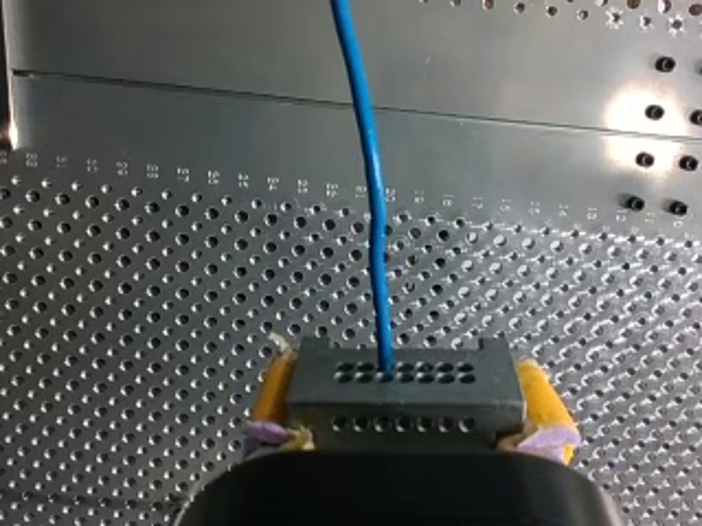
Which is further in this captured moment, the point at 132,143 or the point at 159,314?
the point at 159,314

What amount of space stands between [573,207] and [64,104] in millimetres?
343

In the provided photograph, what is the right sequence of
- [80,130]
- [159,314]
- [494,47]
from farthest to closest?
[159,314], [80,130], [494,47]

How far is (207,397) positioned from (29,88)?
0.242 meters

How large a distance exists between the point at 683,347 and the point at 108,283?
416 millimetres

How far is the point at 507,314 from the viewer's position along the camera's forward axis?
1.540 feet

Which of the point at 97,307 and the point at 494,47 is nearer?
the point at 494,47

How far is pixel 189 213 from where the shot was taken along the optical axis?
0.462m

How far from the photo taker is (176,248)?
47.0 centimetres

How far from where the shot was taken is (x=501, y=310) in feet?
1.540

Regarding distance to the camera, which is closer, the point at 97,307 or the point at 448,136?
the point at 448,136

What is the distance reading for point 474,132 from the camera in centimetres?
43.5

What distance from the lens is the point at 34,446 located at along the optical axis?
0.522 m

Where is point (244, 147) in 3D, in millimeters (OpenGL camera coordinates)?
(-70, 76, -448)

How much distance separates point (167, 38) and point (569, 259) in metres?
0.304

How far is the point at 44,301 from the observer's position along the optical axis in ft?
1.597

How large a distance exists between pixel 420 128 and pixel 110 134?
0.667 feet

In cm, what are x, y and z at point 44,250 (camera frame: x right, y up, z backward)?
(-21.1, 0.8, -47.6)

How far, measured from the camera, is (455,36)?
419 mm

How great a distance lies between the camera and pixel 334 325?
48.0cm

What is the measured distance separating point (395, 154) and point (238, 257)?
0.132m

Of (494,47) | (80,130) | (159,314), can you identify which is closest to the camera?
(494,47)

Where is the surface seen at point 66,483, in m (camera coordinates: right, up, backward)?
(-0.221, -0.172, -0.530)
